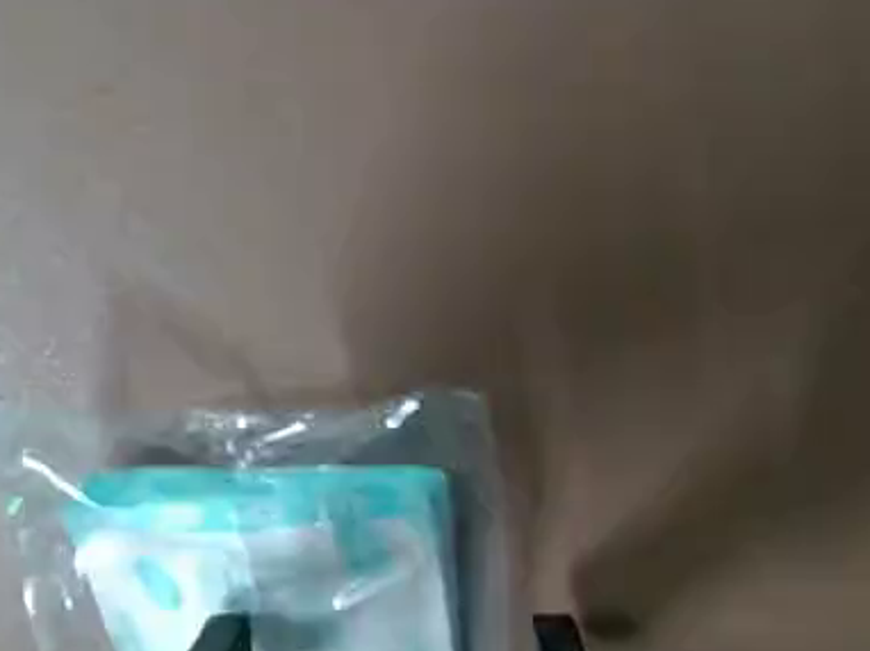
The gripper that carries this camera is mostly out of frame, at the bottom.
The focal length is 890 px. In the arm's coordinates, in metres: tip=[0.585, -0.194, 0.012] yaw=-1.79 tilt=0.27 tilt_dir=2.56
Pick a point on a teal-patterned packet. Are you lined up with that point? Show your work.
Teal-patterned packet: pixel (292, 645)
Where the gripper would land: (399, 634)
Error right in the picture ~ -0.019 m
Error up in the picture ~ -0.001 m
Picture right, in the arm's axes = (cos(yaw), sin(yaw)) = (cos(-1.79), sin(-1.79)) = (-0.217, -0.976)
Picture up, in the arm's axes = (-sin(yaw), cos(yaw)) = (0.976, -0.217)
Move = error right * picture right + error up * picture up = -0.019 * (-0.217, -0.976) + (-0.001) * (0.976, -0.217) = (0.003, 0.019) m
New position = tip + move = (0.585, -0.194) + (0.003, 0.019) = (0.588, -0.175) m
Distance to move = sqrt(0.003**2 + 0.019**2) = 0.019 m
Lined up (within 0.02 m)? 0.019 < 0.02, so yes
